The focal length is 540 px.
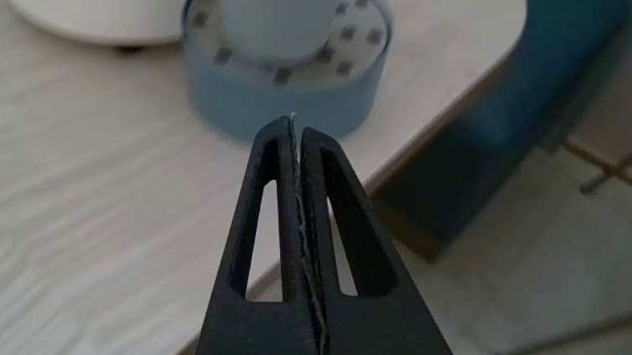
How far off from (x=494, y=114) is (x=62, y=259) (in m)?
0.687

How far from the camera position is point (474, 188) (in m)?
0.839

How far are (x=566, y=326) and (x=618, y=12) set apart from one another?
0.572 meters

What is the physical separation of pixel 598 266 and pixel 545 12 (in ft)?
1.720

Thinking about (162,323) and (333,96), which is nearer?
(162,323)

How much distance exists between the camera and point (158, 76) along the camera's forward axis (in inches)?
12.93

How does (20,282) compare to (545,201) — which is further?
(545,201)

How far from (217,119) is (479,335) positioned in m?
0.880

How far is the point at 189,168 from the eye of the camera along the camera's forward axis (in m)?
0.287

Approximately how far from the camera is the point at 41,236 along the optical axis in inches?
9.78

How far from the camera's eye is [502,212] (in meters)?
1.234

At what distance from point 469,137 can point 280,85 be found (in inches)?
22.73

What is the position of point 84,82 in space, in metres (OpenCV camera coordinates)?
(-0.143, -0.059, 0.317)

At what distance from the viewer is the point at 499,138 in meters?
0.793

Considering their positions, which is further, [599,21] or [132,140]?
[599,21]

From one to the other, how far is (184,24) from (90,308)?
0.155 m

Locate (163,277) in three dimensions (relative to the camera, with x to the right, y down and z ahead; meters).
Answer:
(-0.071, 0.046, 0.245)

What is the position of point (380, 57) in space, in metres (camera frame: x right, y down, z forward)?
(0.033, -0.064, 0.297)

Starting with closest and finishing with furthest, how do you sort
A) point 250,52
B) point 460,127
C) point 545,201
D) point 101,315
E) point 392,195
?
point 101,315 < point 250,52 < point 460,127 < point 392,195 < point 545,201

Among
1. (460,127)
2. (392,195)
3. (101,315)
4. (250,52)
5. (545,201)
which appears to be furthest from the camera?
(545,201)

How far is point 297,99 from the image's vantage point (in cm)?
27.3

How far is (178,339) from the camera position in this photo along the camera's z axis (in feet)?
0.753

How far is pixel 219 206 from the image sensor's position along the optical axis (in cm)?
27.5
